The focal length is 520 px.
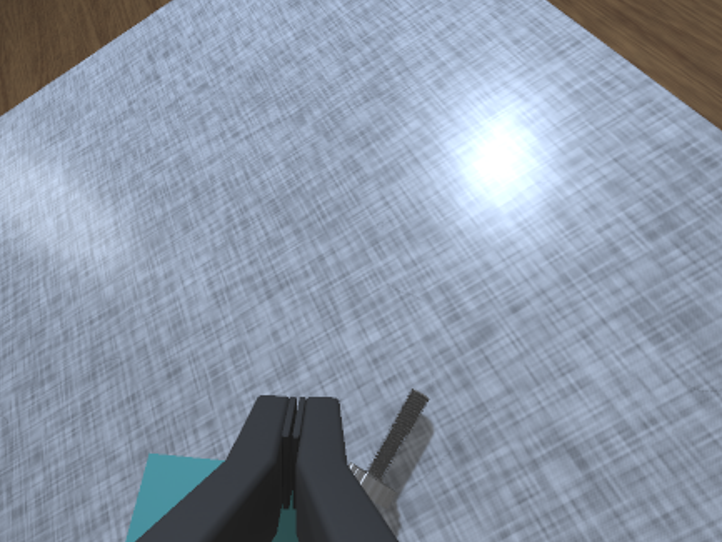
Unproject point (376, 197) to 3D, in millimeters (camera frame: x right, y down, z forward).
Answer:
(8, -44, 318)

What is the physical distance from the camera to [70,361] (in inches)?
13.09

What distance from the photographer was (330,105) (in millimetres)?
369

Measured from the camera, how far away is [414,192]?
310 millimetres

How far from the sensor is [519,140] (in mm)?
305

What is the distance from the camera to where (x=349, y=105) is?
0.363m

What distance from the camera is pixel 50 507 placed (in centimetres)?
28.4

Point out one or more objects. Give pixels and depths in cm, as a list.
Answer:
- bolt (389, 451): 22.7 cm

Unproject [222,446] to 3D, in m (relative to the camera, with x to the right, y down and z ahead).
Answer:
(-0.074, 0.094, 0.270)

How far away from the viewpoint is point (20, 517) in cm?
28.7

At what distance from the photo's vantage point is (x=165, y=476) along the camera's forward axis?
0.199 m

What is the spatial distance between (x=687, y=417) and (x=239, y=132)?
325mm
